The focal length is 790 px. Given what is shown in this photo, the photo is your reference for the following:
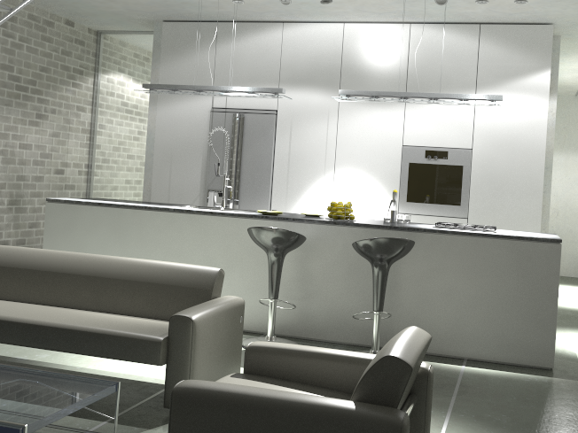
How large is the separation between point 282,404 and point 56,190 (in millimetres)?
7081

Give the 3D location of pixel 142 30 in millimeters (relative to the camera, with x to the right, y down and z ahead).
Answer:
(-1799, -2282, 9528)

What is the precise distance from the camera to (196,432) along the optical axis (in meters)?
2.77

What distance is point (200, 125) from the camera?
8675 mm

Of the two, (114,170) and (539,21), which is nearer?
(539,21)

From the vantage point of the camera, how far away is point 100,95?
9.74 meters

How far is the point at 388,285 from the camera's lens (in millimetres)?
6232

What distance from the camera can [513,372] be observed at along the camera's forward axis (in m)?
5.78

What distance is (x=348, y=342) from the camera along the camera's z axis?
6.33 metres

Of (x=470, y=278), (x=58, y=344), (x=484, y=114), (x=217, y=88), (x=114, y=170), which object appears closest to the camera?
(x=58, y=344)

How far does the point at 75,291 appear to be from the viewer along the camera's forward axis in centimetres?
504

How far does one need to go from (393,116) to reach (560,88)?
17.5 ft

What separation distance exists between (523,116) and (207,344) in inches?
184

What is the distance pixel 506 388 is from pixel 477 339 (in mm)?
784

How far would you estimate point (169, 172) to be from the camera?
8.80m

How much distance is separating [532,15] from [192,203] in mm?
4043

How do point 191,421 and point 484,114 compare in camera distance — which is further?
point 484,114

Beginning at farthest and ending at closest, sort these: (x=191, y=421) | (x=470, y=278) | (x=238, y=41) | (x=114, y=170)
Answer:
(x=114, y=170), (x=238, y=41), (x=470, y=278), (x=191, y=421)

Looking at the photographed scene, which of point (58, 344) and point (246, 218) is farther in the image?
point (246, 218)

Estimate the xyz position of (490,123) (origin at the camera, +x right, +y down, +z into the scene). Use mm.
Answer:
(2014, -931, 7816)

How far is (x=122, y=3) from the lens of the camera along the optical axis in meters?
8.01

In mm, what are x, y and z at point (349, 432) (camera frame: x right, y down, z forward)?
(199, 707, 2618)

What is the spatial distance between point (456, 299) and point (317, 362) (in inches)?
113
